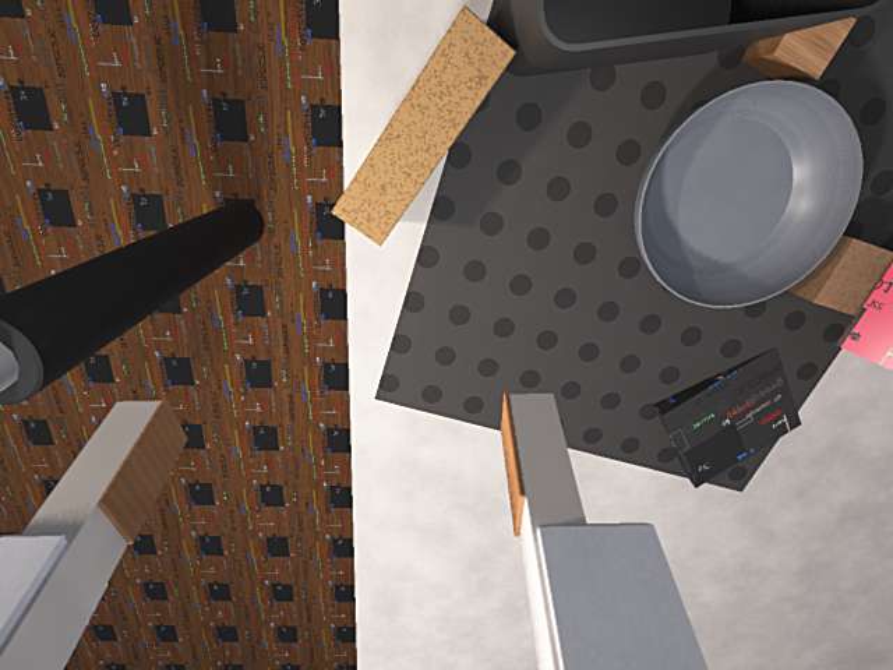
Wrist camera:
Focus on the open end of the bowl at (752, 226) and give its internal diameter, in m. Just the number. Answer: 0.16
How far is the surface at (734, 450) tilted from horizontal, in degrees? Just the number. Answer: 10
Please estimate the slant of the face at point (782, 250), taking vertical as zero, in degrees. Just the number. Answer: 38
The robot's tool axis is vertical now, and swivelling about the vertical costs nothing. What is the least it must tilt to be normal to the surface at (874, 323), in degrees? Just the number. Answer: 58
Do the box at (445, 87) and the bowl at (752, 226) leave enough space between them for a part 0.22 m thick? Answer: No
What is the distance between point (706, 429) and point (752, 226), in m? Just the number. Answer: 0.20
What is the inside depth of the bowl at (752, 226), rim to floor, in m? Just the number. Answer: 0.04
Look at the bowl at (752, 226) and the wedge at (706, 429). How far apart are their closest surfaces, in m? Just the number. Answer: 0.09
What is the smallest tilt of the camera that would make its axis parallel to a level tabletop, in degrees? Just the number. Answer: 66
